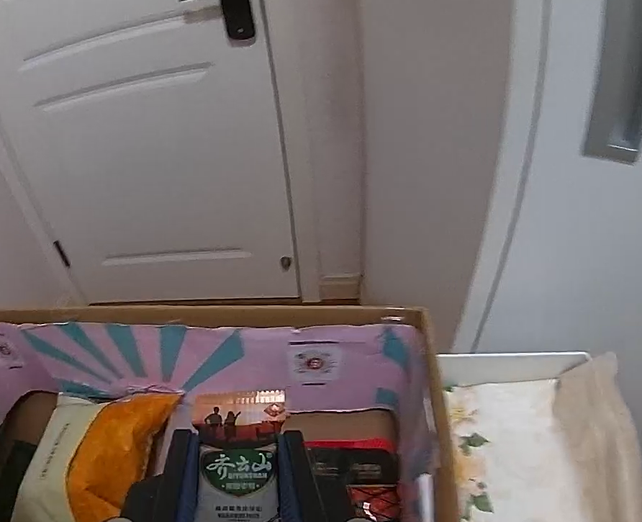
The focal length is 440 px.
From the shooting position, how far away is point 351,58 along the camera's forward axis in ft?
3.01

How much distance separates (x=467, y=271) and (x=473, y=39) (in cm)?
15.2

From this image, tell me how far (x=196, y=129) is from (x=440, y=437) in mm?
997

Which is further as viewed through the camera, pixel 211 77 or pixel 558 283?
pixel 211 77

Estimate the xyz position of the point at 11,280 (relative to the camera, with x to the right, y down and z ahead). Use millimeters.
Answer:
(-892, 27, 1060)

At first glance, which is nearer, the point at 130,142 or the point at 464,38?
the point at 464,38

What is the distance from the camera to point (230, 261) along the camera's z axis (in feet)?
4.26

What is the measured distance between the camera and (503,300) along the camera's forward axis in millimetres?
292

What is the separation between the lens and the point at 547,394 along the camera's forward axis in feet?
0.94

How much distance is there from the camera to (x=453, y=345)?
32.4 centimetres

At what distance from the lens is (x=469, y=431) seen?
27.7cm

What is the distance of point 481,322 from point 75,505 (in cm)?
28.9

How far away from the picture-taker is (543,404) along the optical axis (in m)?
0.28

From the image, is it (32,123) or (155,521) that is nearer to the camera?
(155,521)

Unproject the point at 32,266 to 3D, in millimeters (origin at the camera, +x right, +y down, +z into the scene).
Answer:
(-885, -11, 1163)

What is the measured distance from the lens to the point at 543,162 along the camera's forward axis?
223 millimetres

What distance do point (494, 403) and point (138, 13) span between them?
3.217 ft

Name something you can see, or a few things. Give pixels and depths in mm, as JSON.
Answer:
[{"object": "orange bag", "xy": [108, 455], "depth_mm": 204}, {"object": "red-and-black packet", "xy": [359, 469], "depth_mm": 239}, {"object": "white-and-green pouch", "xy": [239, 490], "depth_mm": 103}]
